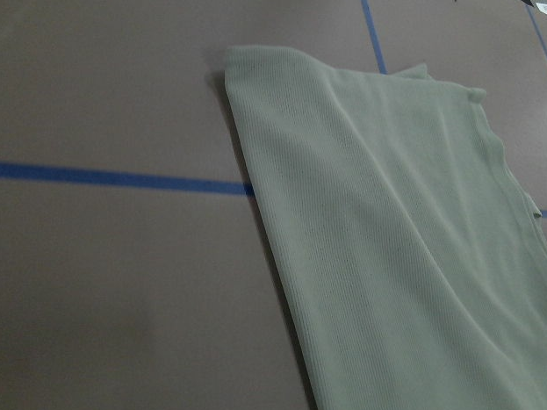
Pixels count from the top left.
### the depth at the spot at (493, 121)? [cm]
approx. 48.6 centimetres

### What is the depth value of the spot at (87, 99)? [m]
approx. 0.260 metres

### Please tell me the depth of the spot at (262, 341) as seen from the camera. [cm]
approx. 25.3 centimetres

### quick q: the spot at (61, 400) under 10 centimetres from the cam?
no

